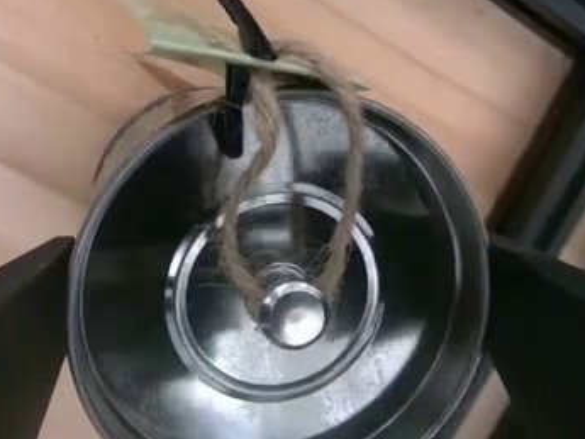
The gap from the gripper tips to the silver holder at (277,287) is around 0.020m.
